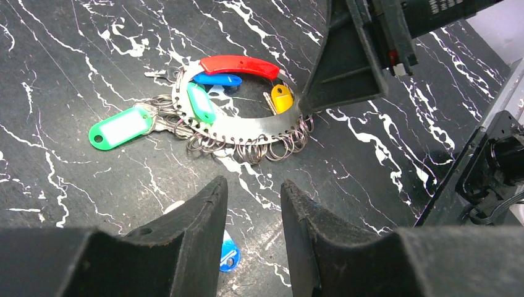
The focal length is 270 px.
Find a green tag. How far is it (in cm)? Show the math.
Location: (128, 124)
Opposite edges: (91, 142), (149, 114)
Apparent span = √((149 − 91)² + (142 − 114)²) = 64 px
True span ≈ 4.9 cm
Depth = focal length × true span / apparent span = 270 × 4.9 / 64 = 20.7 cm
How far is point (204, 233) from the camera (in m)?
0.09
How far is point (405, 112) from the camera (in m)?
0.34
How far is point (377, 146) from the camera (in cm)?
30.8
